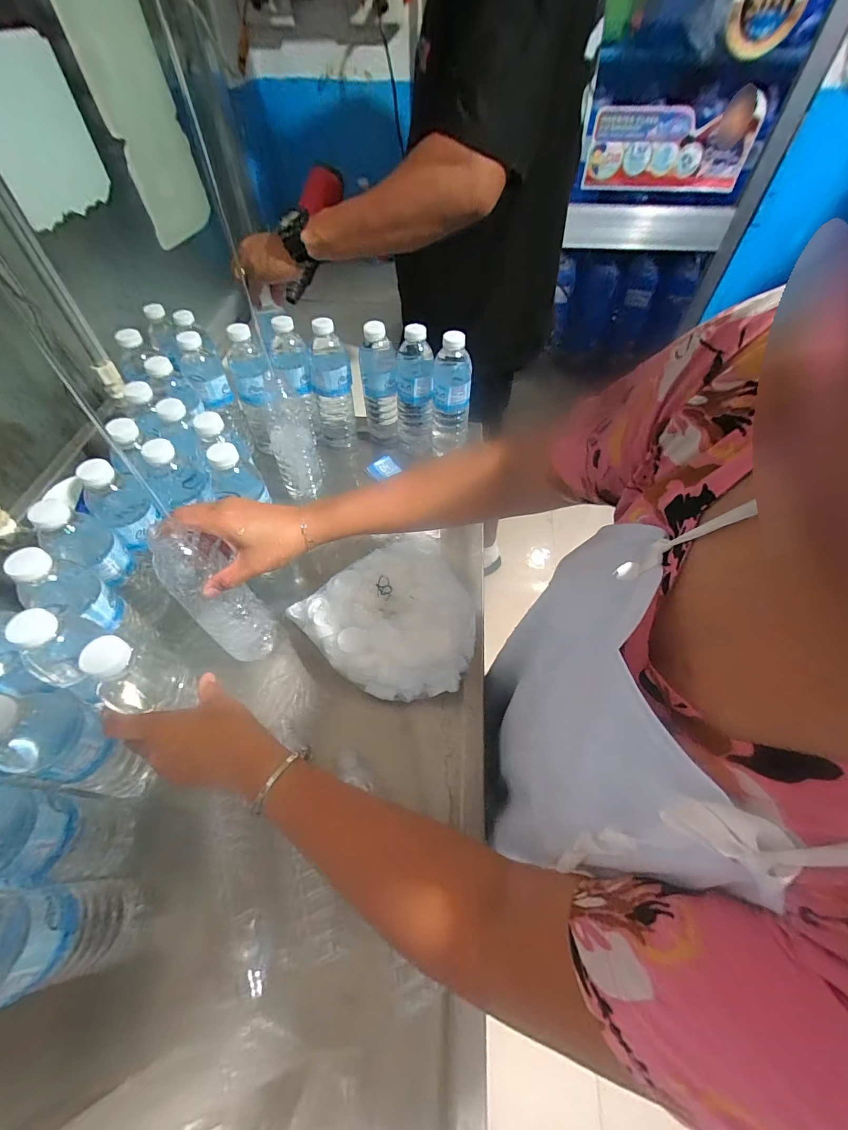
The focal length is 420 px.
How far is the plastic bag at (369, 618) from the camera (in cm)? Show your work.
Opposite edges: (360, 558), (453, 693)
Real size ≈ 20.6 cm
Size in pixels = √((453 - 360)² + (693 - 558)²) = 164 px
Depth = focal length × real size / size in pixels = 420 × 20.6 / 164 = 52.8 cm
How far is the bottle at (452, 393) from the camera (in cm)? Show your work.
Opposite edges: (454, 330), (448, 453)
Real size ≈ 19.6 cm
Size in pixels = √((454 - 448)² + (453 - 330)²) = 123 px
Depth = focal length × real size / size in pixels = 420 × 19.6 / 123 = 66.9 cm
